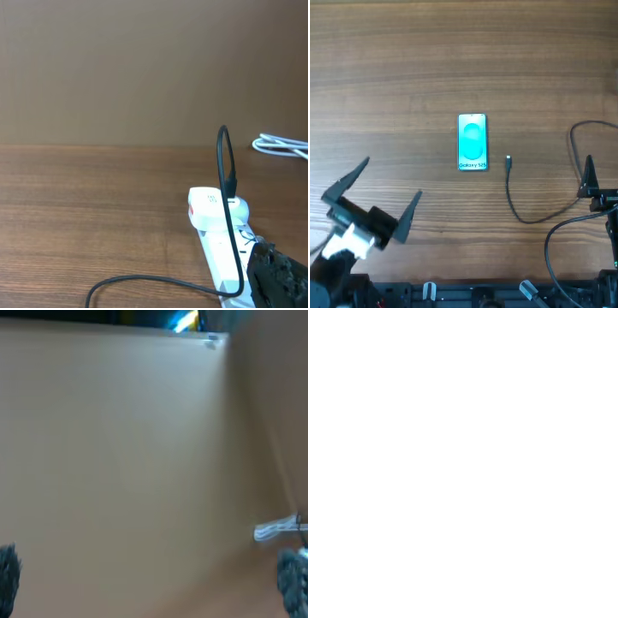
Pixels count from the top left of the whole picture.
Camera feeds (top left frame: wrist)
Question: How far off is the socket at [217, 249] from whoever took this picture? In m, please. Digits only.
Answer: 0.321

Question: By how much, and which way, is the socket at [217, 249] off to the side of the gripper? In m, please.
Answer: right 0.118

